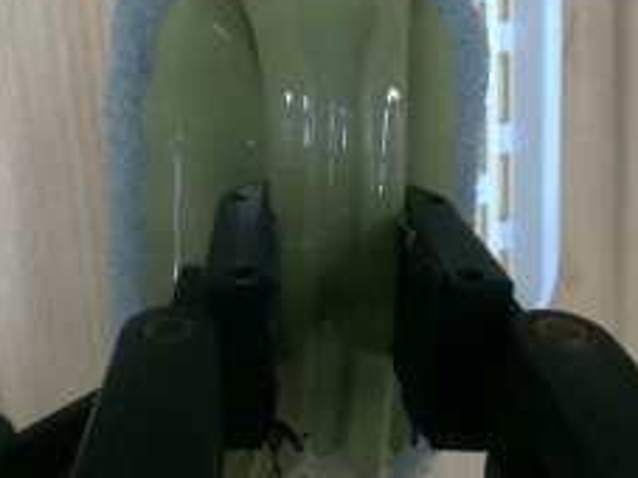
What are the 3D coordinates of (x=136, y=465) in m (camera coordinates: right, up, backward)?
(-0.016, -0.019, -0.052)

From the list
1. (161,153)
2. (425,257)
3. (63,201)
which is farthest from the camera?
(63,201)

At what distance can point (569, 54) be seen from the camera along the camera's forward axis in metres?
0.22

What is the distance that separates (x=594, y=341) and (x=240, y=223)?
47mm

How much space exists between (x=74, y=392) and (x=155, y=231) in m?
0.08

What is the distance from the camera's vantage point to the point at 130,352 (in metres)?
0.07

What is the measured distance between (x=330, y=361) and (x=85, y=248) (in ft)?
0.32

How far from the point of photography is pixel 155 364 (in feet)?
0.21

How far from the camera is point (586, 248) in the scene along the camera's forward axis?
237 mm

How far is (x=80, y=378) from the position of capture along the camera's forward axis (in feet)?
0.56

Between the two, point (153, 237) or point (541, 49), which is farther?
point (541, 49)

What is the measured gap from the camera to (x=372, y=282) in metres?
0.10

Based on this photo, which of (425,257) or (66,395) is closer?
(425,257)

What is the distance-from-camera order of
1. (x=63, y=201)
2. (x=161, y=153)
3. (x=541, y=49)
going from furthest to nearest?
(x=541, y=49) > (x=63, y=201) > (x=161, y=153)

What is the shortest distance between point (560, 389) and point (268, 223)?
0.04 metres

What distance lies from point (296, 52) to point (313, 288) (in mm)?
36

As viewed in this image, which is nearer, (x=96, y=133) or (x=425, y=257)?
(x=425, y=257)

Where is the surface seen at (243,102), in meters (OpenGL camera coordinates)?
(-0.013, 0.022, -0.099)

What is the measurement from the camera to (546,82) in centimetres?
20.2

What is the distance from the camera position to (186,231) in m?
0.11

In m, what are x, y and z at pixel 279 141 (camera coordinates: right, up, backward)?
(-0.006, 0.015, -0.092)

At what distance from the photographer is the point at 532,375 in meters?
0.07
